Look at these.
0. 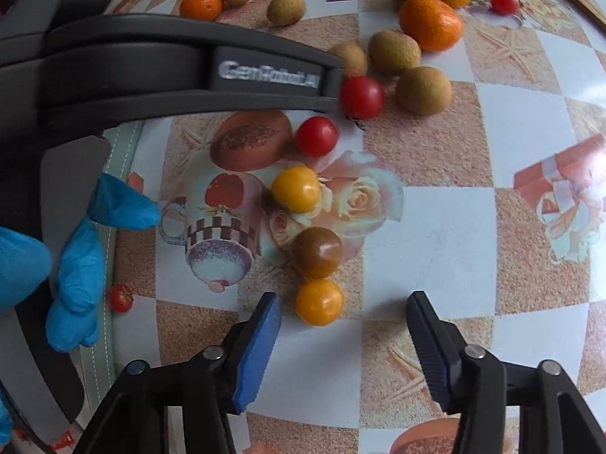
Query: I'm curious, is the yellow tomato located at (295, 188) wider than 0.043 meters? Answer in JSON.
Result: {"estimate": false}
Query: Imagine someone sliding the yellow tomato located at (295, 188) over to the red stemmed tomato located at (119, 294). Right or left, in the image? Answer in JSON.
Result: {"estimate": "left"}
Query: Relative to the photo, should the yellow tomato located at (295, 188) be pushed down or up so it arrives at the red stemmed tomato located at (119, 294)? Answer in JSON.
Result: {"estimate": "down"}
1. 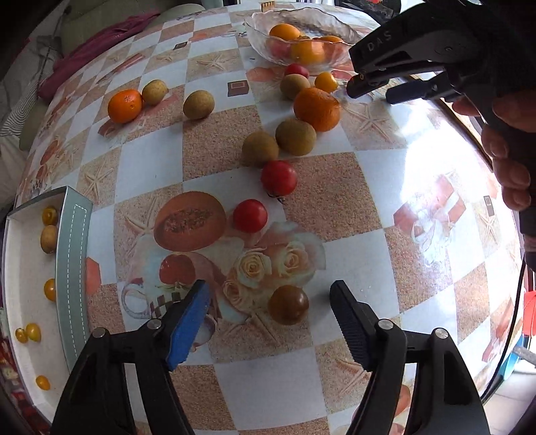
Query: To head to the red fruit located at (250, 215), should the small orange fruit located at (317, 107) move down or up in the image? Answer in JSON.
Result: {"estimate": "down"}
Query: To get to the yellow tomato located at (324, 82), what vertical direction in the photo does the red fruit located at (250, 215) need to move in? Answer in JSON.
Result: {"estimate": "up"}
